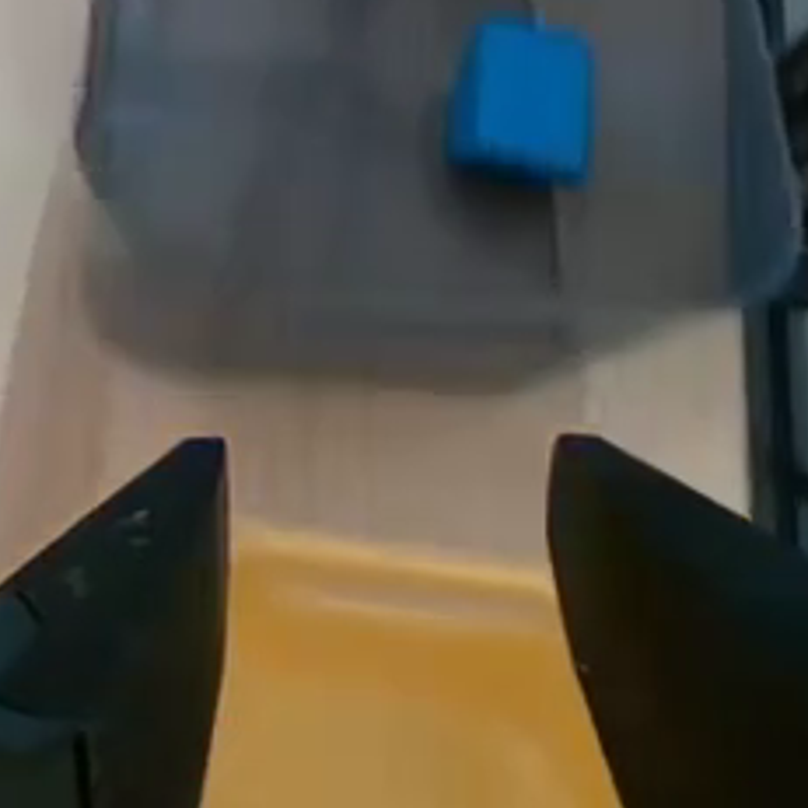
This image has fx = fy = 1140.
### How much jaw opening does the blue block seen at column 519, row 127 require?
3.3 cm or so.

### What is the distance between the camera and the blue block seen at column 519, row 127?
Approximately 27.8 cm.

